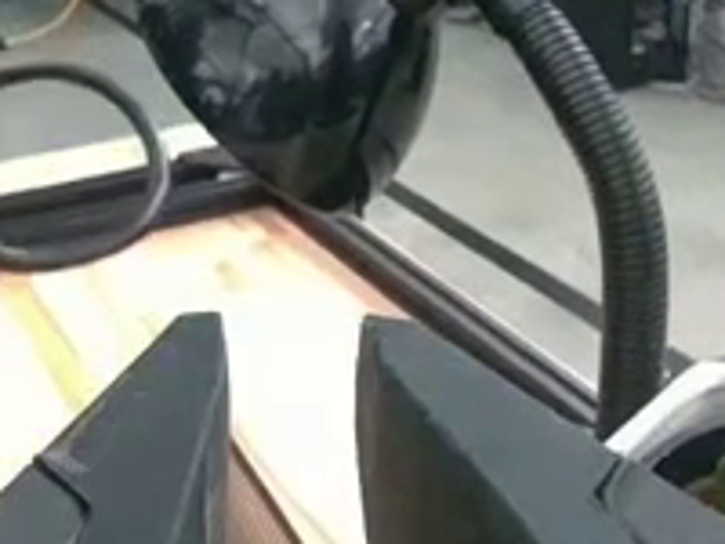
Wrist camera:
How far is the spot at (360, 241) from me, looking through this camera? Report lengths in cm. Relative to the camera, the spot at (360, 241) sits at a depth of 74.0cm.
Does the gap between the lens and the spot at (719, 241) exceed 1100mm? Yep
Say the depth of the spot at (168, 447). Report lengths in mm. The depth of the spot at (168, 447) is 78mm.
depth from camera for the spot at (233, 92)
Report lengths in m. The depth of the spot at (233, 92) is 0.434m.
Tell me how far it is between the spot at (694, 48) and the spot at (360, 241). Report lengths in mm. From the spot at (694, 48) to the spot at (360, 241) it is 3075mm.
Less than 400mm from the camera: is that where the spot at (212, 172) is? Nope
